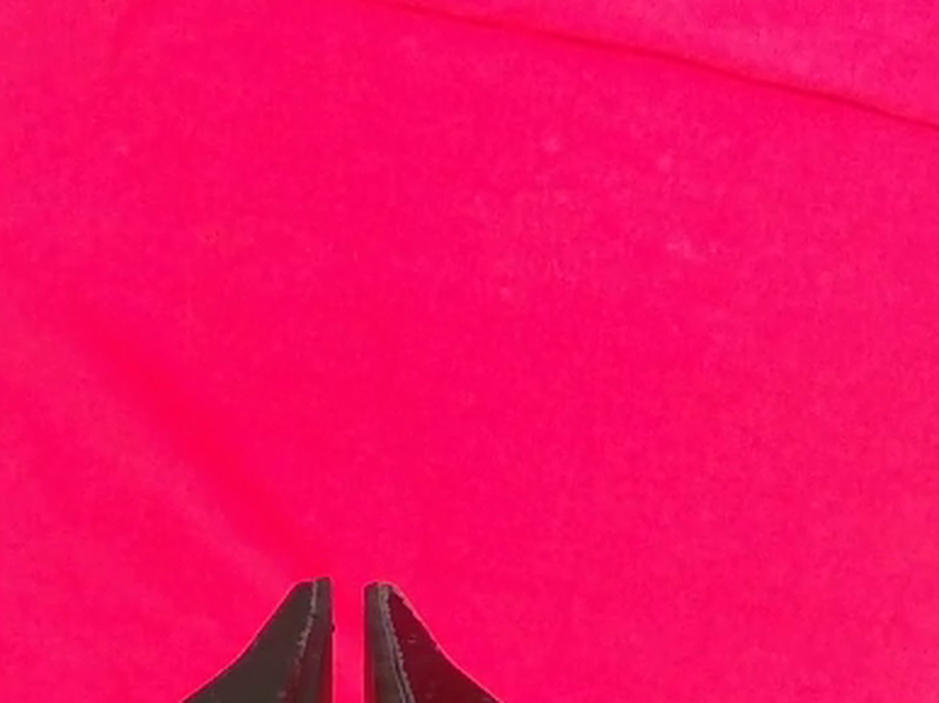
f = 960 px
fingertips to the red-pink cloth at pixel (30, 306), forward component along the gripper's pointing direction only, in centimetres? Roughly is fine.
12 centimetres

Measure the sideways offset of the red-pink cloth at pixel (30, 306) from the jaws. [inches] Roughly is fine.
3 inches to the left

